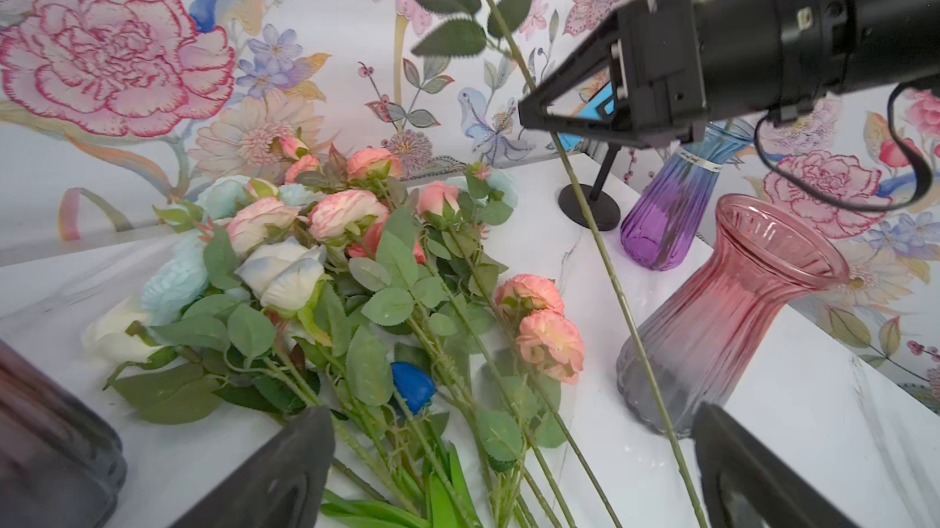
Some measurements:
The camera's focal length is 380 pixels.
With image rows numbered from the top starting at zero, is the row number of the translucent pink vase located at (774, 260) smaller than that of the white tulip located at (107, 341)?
yes
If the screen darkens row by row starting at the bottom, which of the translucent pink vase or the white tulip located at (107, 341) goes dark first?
the white tulip
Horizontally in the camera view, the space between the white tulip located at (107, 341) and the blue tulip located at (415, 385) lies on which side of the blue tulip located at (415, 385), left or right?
left
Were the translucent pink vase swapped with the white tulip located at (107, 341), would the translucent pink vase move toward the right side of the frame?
no
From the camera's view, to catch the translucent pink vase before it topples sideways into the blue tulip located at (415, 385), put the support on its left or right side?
left
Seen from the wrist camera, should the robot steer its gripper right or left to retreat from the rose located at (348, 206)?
right
